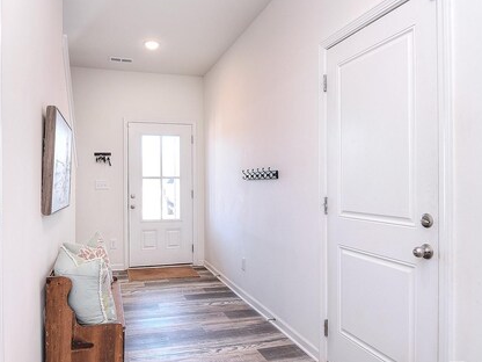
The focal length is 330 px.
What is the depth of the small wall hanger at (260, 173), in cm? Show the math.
Edges: (242, 174), (278, 173)
Real span ≈ 32.9 cm
Span in pixels = √((278 − 242)² + (174 − 173)²) = 36 px
Depth = focal length × real span / span in pixels = 330 × 32.9 / 36 = 301.6 cm
